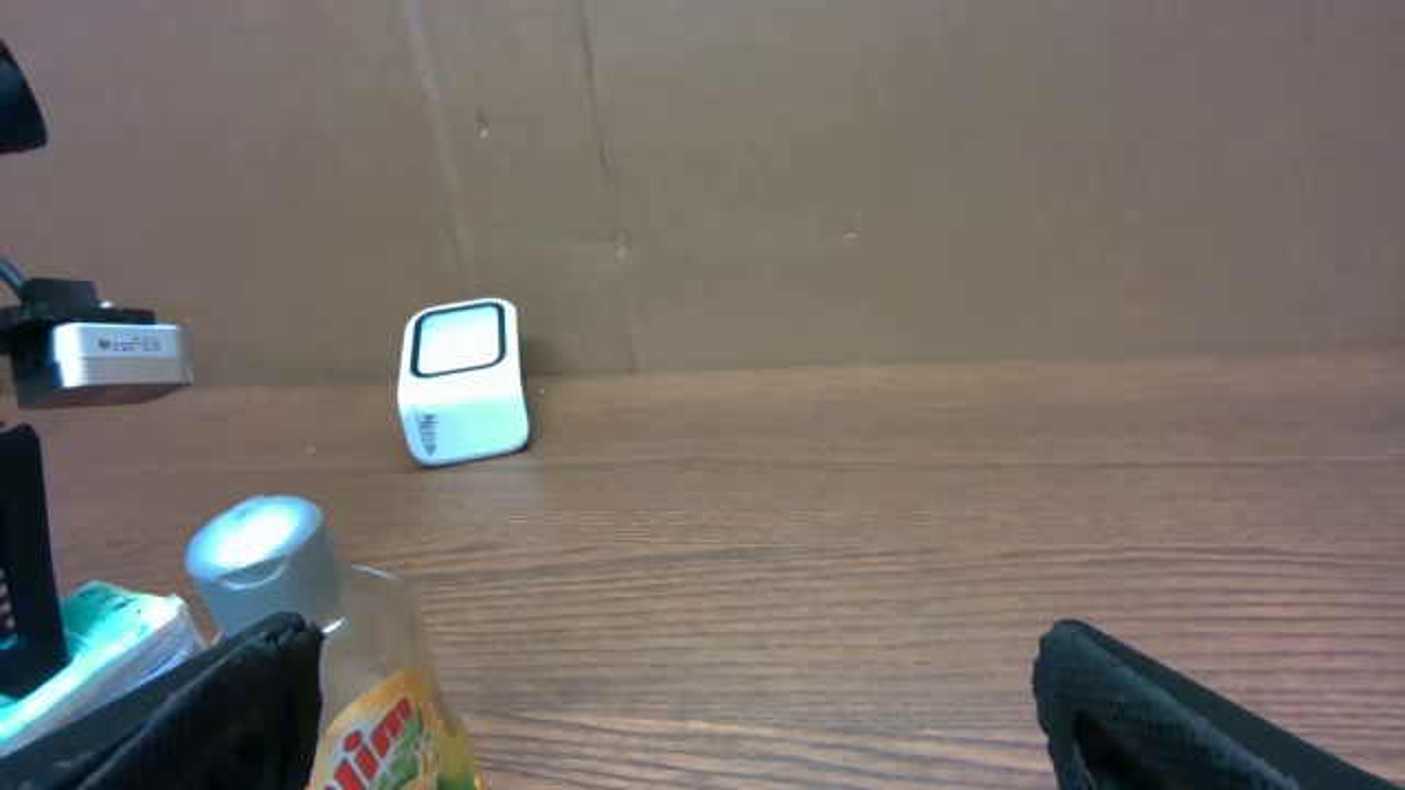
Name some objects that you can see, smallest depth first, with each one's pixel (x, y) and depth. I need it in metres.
- clear plastic bottle: [385, 723]; 0.206 m
- white digital timer: [462, 393]; 0.516 m

